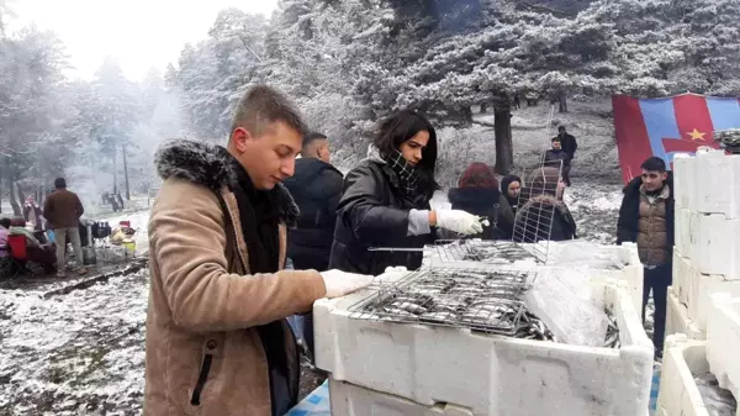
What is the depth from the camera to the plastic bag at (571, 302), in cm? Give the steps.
Edge pixels: (526, 306), (603, 306)
Real span across the line of sight ~ 22.8 cm
Apparent span = 603 - 526 = 77 px
Focal length ~ 470 px
Depth = focal length * real span / apparent span = 470 * 22.8 / 77 = 139.2 cm
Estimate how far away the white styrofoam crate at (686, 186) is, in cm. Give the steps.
Edge pixels: (684, 153), (684, 208)
Real span across the line of sight ~ 36.8 cm
Apparent span = 208 - 153 = 55 px
Depth = focal length * real span / apparent span = 470 * 36.8 / 55 = 314.5 cm
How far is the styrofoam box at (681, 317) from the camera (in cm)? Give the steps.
Edge pixels: (669, 288), (669, 335)
Real span across the line of sight ~ 31.4 cm
Apparent span = 335 - 288 = 47 px
Depth = focal length * real span / apparent span = 470 * 31.4 / 47 = 314.0 cm
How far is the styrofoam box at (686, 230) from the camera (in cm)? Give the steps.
Edge pixels: (686, 208), (684, 257)
Real span across the line of sight ~ 33.8 cm
Apparent span = sqrt((686 - 684)**2 + (257 - 208)**2) = 49 px
Depth = focal length * real span / apparent span = 470 * 33.8 / 49 = 324.2 cm
